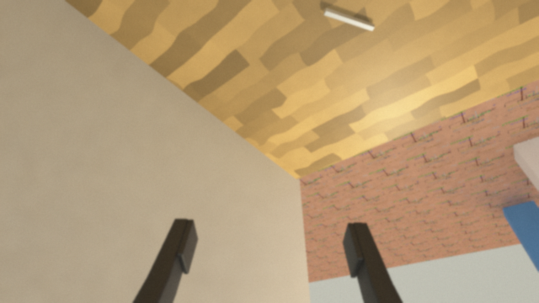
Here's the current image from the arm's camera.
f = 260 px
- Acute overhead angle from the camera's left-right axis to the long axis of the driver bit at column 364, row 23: 17°
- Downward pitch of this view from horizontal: 39°
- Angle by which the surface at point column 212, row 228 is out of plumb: 0°
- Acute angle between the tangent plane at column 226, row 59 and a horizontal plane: 0°
